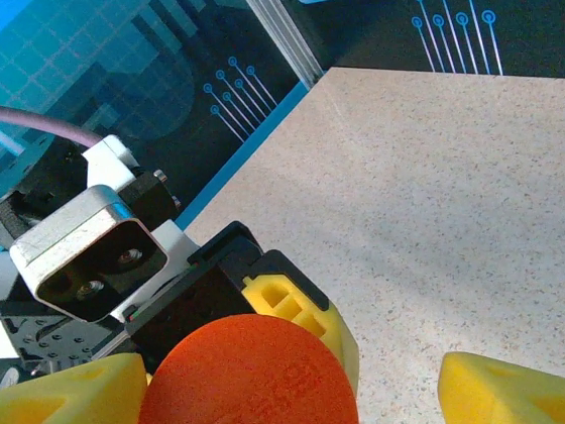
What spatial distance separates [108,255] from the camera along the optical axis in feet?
0.463

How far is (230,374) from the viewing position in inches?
3.45

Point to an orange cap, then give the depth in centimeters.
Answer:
(249,394), 8.5 centimeters

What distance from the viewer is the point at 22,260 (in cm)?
13.2

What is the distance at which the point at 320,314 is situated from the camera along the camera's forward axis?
15.9cm

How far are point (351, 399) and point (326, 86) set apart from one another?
0.759 metres

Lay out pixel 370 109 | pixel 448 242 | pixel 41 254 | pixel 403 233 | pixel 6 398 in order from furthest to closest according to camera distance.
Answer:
pixel 370 109
pixel 403 233
pixel 448 242
pixel 41 254
pixel 6 398

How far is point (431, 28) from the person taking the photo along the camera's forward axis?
0.556 m

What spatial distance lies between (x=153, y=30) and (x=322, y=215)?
44.9 cm

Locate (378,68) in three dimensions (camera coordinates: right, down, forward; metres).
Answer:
(0.173, -0.258, 0.714)

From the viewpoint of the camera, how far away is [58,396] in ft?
0.228

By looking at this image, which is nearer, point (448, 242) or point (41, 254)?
point (41, 254)

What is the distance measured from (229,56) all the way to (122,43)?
199 millimetres

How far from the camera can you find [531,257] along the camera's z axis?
1.193 ft

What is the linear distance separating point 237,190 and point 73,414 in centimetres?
68.2

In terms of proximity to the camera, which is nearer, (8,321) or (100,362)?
(100,362)

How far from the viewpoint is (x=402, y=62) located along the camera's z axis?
657mm

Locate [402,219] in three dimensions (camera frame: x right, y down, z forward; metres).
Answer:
(0.145, 0.009, 0.478)
